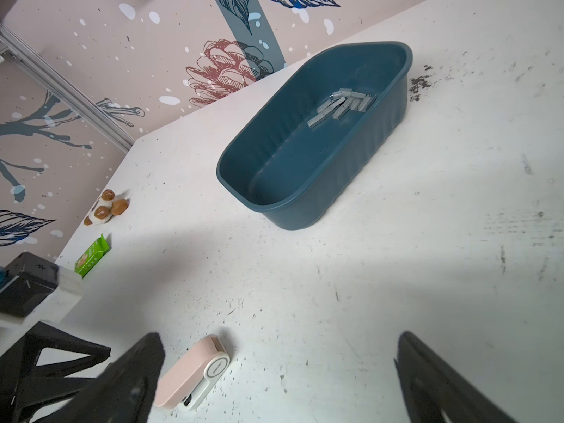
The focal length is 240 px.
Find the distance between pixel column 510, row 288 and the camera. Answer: 16.8 cm
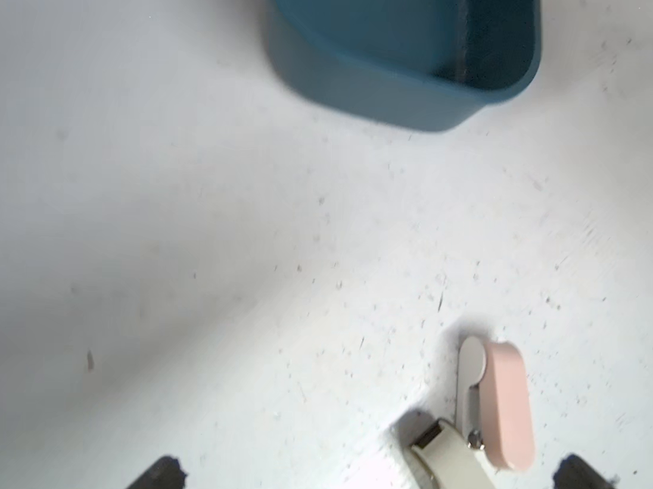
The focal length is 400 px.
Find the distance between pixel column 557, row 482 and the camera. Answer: 8.9 cm
